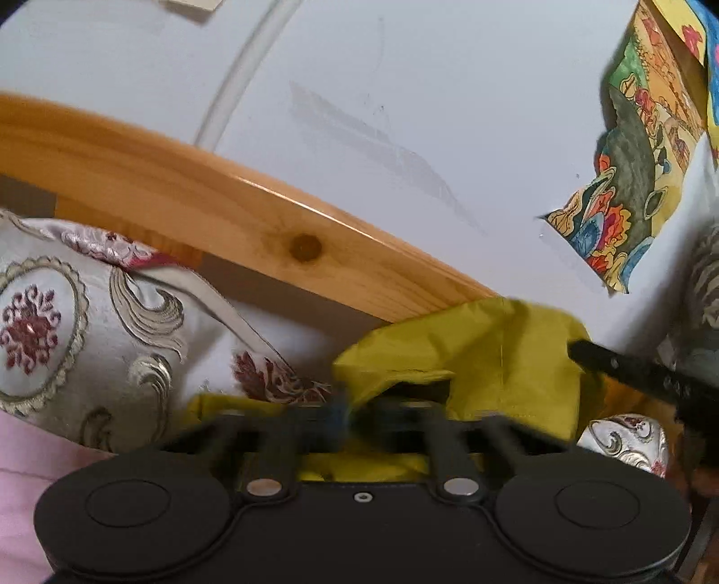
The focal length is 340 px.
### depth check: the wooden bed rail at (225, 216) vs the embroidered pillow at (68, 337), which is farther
wooden bed rail

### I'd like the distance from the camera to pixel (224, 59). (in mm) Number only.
190

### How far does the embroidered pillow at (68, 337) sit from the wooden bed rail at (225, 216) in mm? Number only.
123

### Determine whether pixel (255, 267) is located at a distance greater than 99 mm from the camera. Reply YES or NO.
YES.

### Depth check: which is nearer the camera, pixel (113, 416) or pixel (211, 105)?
pixel (113, 416)

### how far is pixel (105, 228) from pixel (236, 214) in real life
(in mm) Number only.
95

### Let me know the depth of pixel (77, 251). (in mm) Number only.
158

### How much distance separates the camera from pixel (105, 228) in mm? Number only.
177

